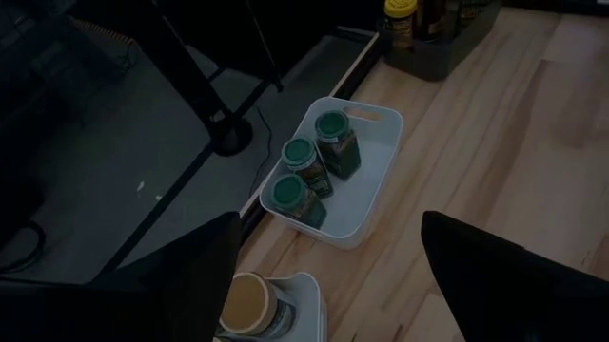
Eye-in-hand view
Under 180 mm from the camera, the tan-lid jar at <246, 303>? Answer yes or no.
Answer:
no
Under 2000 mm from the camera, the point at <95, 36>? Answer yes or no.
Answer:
no
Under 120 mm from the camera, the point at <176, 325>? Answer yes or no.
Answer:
yes
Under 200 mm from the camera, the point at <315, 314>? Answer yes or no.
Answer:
no
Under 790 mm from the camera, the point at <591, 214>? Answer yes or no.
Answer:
yes
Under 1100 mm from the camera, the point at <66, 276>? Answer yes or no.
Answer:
no
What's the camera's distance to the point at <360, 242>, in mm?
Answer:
416 mm
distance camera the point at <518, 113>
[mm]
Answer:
458 mm
